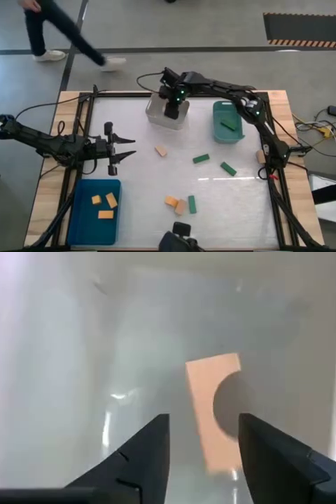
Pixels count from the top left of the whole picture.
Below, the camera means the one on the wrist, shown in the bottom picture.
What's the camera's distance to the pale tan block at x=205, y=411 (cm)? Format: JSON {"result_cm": 18.6}
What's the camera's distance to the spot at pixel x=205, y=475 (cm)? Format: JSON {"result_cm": 18.6}
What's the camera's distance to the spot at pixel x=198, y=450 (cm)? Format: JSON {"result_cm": 18.6}
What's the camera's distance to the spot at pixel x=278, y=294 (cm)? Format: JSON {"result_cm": 18.5}
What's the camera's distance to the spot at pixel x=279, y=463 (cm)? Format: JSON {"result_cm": 7.3}
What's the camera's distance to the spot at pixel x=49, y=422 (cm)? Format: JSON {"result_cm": 19.5}
